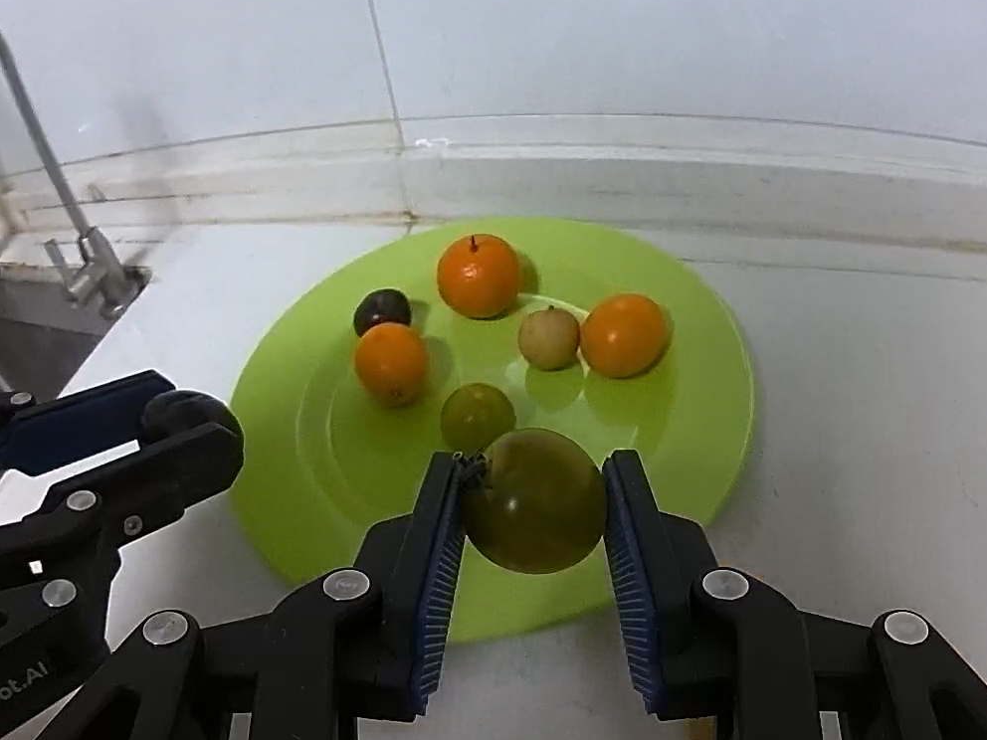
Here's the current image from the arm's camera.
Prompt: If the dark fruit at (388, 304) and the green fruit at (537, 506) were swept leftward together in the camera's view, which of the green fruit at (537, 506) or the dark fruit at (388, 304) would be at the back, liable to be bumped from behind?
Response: The green fruit.

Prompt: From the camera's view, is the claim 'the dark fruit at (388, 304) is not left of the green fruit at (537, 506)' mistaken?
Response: Yes.

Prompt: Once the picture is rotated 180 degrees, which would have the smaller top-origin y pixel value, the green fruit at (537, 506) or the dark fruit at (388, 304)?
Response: The green fruit.

